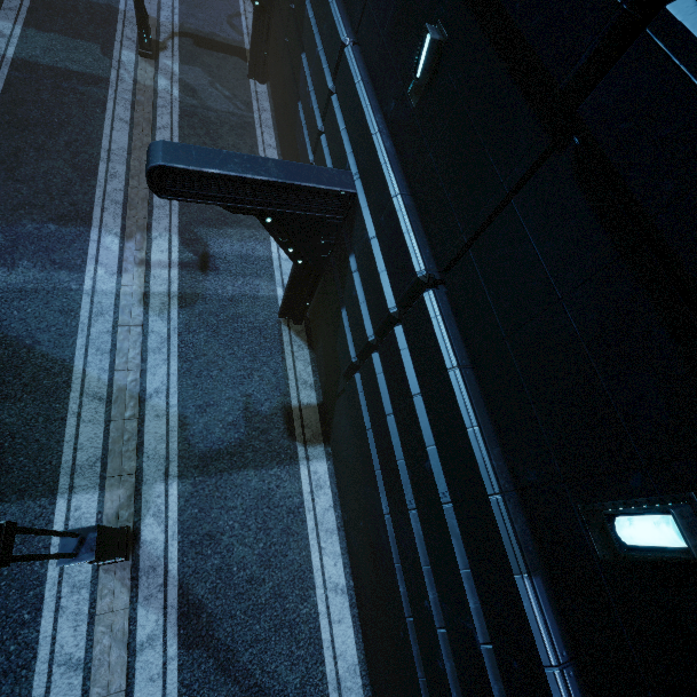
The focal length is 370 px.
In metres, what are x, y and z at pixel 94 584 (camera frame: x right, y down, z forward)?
(-4.90, 4.55, 6.94)

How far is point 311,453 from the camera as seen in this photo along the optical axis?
9429mm

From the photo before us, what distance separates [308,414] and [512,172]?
7562mm

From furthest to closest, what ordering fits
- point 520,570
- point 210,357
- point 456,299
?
point 210,357
point 456,299
point 520,570

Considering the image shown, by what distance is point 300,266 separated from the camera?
29.5ft

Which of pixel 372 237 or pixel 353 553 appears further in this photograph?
pixel 353 553

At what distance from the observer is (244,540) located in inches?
317

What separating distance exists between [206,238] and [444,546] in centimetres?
1066

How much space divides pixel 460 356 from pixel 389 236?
2419mm

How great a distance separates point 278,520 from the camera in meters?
8.46

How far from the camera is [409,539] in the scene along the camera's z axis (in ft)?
18.2

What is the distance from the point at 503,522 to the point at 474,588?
1.14m

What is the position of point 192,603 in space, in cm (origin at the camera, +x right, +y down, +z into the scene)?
(-314, 515, 727)

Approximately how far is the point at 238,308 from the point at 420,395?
7.10 m

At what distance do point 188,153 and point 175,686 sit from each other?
373 inches

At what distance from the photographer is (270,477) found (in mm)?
8836

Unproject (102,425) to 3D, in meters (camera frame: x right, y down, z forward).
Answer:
(-5.58, 1.74, 8.22)

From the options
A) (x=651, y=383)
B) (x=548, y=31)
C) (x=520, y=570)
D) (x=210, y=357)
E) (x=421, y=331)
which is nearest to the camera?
(x=651, y=383)

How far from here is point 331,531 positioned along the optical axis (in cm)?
872

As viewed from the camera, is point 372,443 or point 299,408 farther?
point 299,408

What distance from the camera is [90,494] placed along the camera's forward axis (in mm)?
7560

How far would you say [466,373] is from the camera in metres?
4.54
